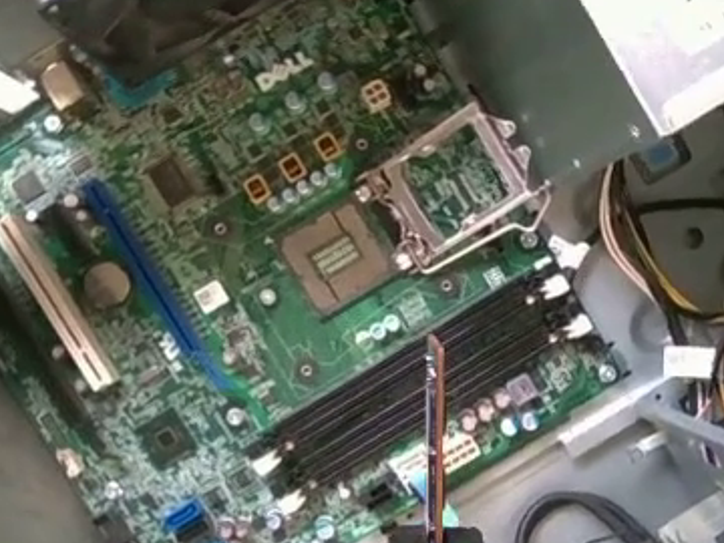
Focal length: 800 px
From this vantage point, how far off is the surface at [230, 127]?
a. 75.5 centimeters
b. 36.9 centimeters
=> b.
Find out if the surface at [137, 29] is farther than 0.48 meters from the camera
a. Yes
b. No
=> b.
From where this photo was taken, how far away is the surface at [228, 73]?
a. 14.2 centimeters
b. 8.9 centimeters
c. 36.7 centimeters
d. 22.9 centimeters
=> c.
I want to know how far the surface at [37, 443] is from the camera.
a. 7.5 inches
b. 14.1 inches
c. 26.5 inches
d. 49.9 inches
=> b.
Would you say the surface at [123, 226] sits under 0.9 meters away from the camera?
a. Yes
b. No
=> a.
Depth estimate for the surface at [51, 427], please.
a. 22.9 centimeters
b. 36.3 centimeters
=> b.
